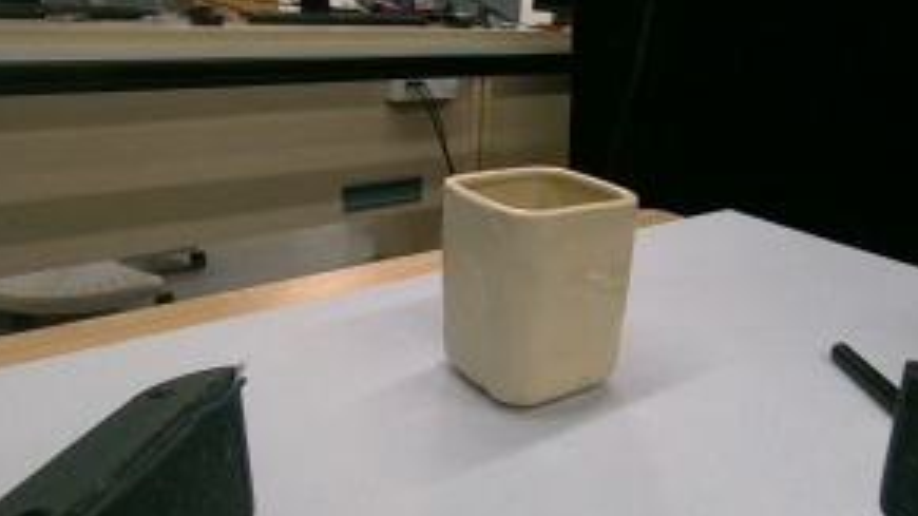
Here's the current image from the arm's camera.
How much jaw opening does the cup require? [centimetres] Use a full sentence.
To fit around the cup, the fingers should spread 9.5cm.
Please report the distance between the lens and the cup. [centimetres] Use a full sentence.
The cup appears at a camera distance of 30.9cm.
